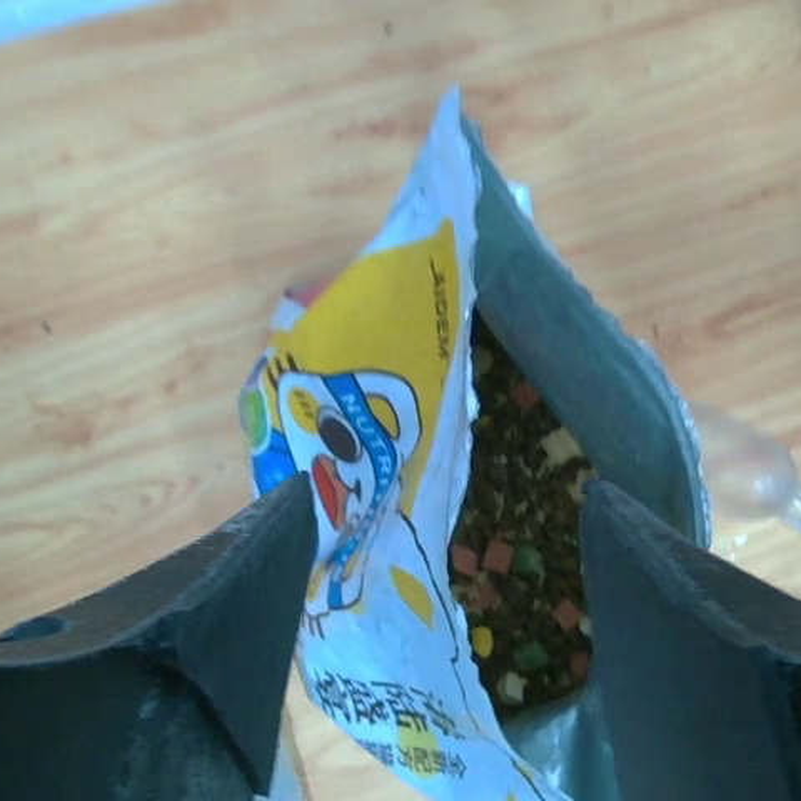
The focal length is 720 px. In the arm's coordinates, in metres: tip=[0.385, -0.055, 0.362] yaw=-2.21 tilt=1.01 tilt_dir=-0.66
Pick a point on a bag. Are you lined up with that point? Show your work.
Bag: pixel (359, 409)
Where the gripper would land if lowered straight down: (438, 492)
Gap right in the image ~ -0.030 m
Gap up in the image ~ 0.032 m
Image right, in the arm's axes = (cos(yaw), sin(yaw)) = (cos(-2.21), sin(-2.21)) = (-0.597, -0.803)
Image up, in the arm's axes = (-sin(yaw), cos(yaw)) = (0.803, -0.597)
Move = gap right * image right + gap up * image up = -0.030 * (-0.597, -0.803) + 0.032 * (0.803, -0.597) = (0.044, 0.005) m
Target = tip + move = (0.385, -0.055) + (0.044, 0.005) = (0.429, -0.050) m
Distance to move = sqrt(0.044**2 + 0.005**2) = 0.044 m
Lined up (within 0.02 m)? 0.044 >= 0.02, so no
